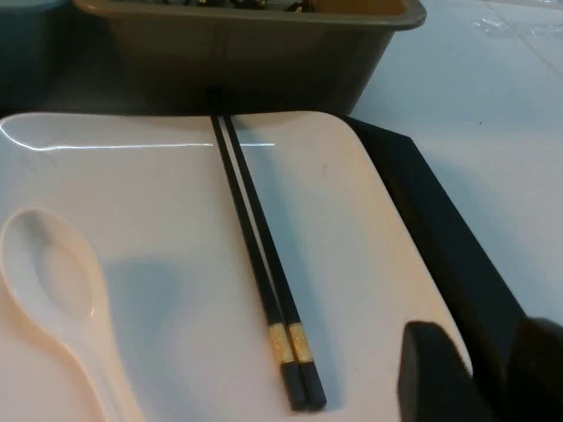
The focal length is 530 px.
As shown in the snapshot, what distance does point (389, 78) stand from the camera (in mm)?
452

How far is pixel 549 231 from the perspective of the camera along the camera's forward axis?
0.320 metres

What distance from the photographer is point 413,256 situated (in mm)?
289

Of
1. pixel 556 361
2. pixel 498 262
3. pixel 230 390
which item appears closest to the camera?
pixel 556 361

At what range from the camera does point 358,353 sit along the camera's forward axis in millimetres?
247

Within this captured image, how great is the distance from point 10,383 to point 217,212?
136 millimetres

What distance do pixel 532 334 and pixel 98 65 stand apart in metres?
0.338

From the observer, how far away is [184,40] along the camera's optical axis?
13.18 inches

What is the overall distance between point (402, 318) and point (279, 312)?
61mm

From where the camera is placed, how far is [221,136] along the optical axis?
1.143 ft

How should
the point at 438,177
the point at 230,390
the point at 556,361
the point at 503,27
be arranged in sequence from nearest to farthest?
the point at 556,361, the point at 230,390, the point at 438,177, the point at 503,27

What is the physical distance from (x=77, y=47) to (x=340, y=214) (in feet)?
0.674

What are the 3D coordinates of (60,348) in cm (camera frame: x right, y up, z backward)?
(-10.0, -6.2, -24.1)

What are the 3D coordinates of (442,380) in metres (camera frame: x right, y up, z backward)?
(0.027, -0.028, -0.088)

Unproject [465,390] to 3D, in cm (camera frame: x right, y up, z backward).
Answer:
(3.0, -2.9, -8.6)

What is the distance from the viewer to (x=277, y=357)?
0.241m

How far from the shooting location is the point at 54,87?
375mm

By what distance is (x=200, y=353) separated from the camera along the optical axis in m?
0.243

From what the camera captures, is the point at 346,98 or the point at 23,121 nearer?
the point at 23,121

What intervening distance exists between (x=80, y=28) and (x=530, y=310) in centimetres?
31.3

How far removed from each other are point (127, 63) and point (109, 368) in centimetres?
20.2

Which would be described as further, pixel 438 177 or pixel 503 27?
pixel 503 27

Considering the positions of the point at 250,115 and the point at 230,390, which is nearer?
the point at 230,390
